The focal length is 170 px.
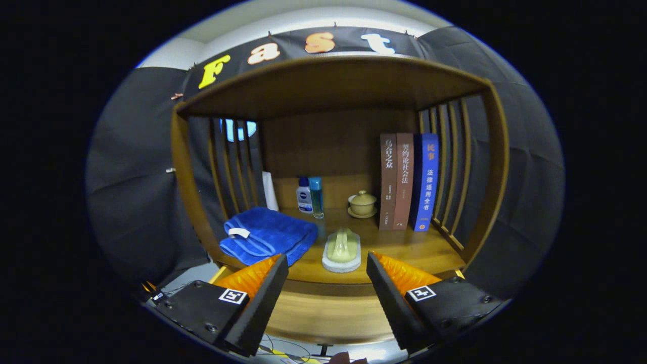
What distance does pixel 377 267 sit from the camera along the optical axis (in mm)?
111

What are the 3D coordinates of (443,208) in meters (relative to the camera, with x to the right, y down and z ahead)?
(0.308, 0.061, 0.363)

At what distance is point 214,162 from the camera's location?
1.021 ft

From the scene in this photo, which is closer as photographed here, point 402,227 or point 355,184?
point 402,227

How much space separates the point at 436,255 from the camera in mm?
264

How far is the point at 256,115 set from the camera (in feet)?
1.287

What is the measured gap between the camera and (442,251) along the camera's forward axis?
27.0 cm

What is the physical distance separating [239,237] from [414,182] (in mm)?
422

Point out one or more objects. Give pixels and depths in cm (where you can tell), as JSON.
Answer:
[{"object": "wooden cabinet", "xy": [498, 167]}, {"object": "folded blue towel", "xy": [268, 235], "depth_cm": 31.0}, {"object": "saucer", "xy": [365, 216], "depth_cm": 46.2}, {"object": "countertop", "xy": [404, 251], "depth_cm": 30.4}, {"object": "plain wooden panel", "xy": [328, 314]}]

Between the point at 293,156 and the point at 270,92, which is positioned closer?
the point at 270,92

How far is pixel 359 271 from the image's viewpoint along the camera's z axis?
267mm

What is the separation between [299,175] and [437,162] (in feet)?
1.364

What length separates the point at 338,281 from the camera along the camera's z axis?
0.247 metres

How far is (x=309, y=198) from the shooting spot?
0.507 metres

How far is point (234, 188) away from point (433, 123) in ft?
1.878

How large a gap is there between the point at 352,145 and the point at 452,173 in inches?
12.18

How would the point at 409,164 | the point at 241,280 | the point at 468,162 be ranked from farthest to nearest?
the point at 409,164 → the point at 468,162 → the point at 241,280

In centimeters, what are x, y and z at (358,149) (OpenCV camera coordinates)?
(9.5, -13.9, 49.9)
